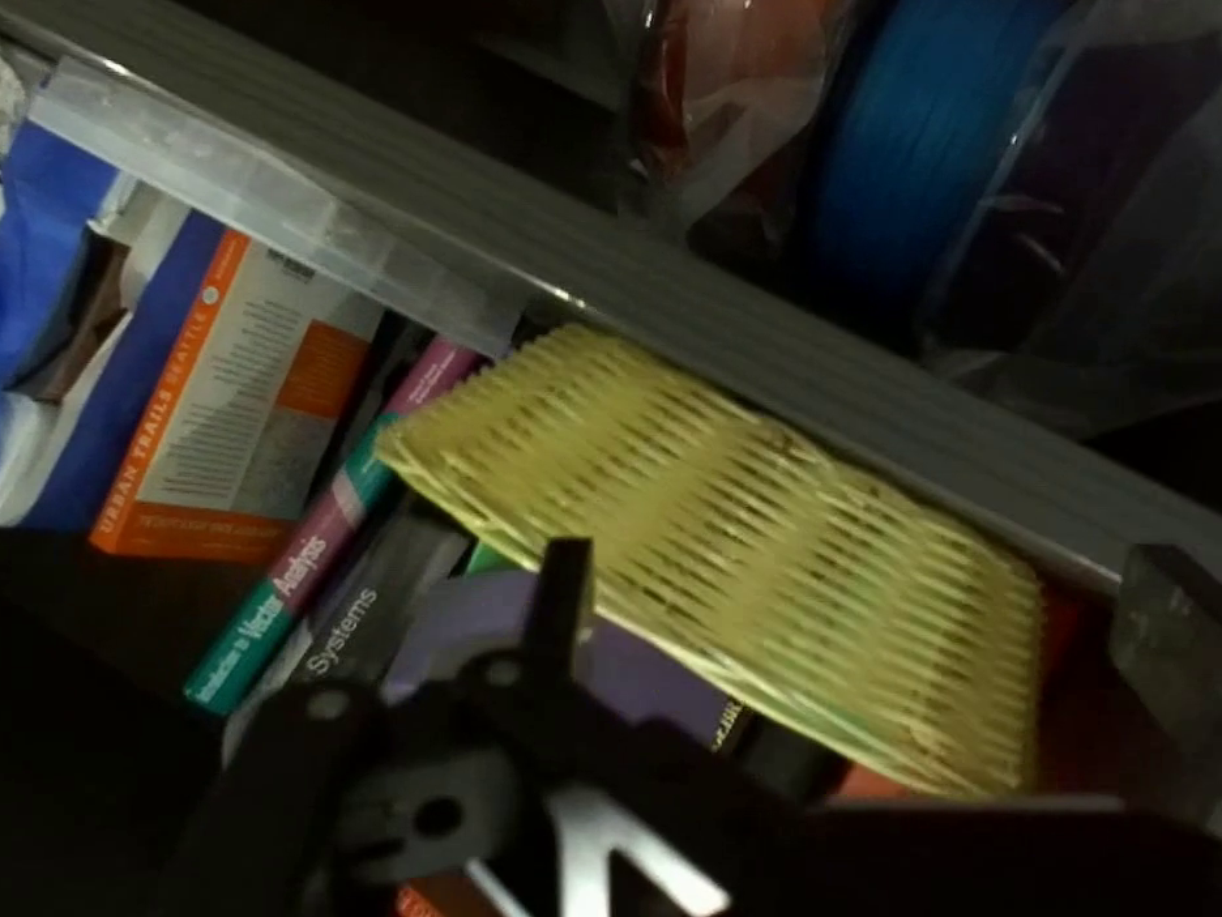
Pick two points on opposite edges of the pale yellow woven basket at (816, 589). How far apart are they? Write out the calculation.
Real span: about 18.6 cm
Edge pixels: (452, 392), (1033, 713)
Apparent span = sqrt((1033 - 452)^2 + (713 - 392)^2) = 664 px
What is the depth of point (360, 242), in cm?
32.1
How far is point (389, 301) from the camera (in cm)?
34.5
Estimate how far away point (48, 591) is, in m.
0.651
